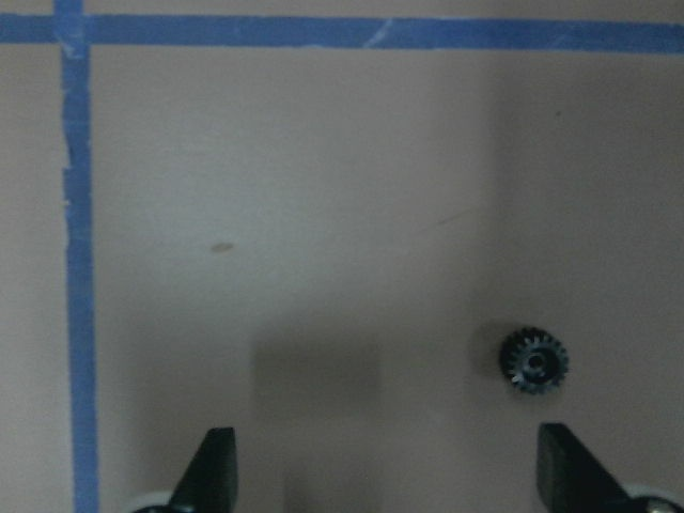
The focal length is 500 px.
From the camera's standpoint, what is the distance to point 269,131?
0.563ft

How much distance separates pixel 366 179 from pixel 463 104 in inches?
1.65

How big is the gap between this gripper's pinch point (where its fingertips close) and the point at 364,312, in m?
0.043

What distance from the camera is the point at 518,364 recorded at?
0.176 metres

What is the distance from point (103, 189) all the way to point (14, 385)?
82 mm

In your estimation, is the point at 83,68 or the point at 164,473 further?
the point at 164,473

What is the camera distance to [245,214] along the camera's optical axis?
17.6 centimetres

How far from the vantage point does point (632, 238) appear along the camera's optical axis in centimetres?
17.8

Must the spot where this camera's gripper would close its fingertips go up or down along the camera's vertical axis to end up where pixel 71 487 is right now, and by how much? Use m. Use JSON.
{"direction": "down", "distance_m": 0.031}

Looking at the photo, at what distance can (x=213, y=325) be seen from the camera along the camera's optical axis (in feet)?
0.596

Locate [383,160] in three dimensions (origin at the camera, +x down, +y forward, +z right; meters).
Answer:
(-0.034, 0.173, 0.013)

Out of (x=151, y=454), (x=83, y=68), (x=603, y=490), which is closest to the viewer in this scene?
(x=603, y=490)

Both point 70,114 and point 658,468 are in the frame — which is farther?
point 658,468

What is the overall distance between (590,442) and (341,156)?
143 mm

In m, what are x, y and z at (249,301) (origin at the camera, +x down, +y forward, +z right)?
(0.016, 0.180, -0.035)

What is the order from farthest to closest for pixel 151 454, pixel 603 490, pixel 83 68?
1. pixel 151 454
2. pixel 83 68
3. pixel 603 490

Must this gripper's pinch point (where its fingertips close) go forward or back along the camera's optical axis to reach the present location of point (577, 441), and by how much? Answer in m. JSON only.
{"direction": "back", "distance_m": 0.029}

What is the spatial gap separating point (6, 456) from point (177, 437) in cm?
6.7

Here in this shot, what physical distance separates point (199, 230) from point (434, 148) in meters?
0.088

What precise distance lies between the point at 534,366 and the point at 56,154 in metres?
0.185

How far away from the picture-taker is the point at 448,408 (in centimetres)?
18.7

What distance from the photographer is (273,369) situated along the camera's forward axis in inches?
7.25

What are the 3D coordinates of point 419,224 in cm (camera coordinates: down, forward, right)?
(-1.2, 17.7, 2.7)

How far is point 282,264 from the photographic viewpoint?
0.585 ft

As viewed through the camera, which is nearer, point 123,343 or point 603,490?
point 603,490

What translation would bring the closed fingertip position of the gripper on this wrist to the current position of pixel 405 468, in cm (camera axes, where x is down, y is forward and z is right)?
(2.3, 3.0, 1.1)

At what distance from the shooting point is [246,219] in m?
0.176
